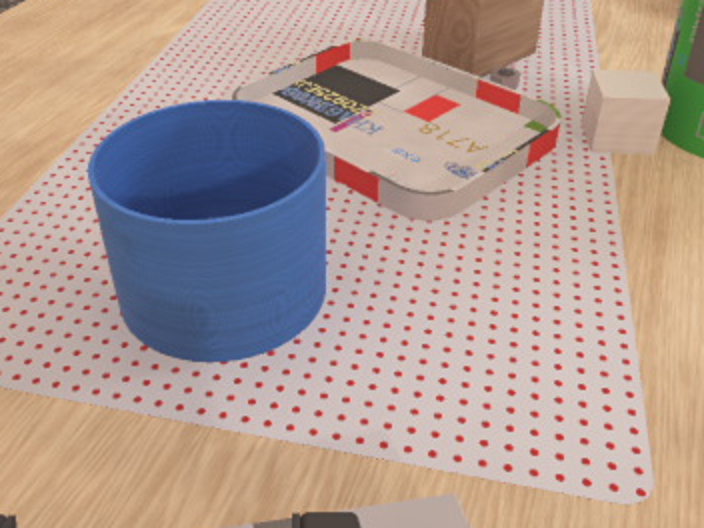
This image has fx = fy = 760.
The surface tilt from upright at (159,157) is 0 deg.
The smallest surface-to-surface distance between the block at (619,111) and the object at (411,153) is 0.6 inches.
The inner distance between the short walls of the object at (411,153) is 5.9 inches.
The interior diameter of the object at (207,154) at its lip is 3.2 inches.
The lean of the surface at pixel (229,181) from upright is 0 deg.
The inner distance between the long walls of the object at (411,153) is 4.5 inches.
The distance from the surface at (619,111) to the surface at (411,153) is 4.1 inches.
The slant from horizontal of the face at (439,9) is 90 deg.
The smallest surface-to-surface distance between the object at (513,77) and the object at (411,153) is 0.7 inches.
